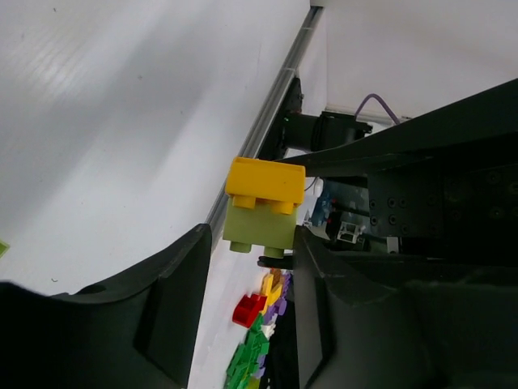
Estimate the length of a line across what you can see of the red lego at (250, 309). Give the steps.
Physical size ≈ 4.5 cm
Opposite edges: (239, 302), (258, 314)
Size in pixels = √((258 − 239)² + (314 − 302)²) = 22 px
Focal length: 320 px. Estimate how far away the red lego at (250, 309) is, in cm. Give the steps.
Depth = focal length × physical size ÷ size in pixels = 320 × 4.5 ÷ 22 = 65.5 cm
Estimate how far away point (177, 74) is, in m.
0.285
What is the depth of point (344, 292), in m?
0.071
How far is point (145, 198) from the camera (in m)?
0.284
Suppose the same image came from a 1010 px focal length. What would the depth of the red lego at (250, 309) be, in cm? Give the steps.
Depth = focal length × physical size ÷ size in pixels = 1010 × 4.5 ÷ 22 = 206.6 cm
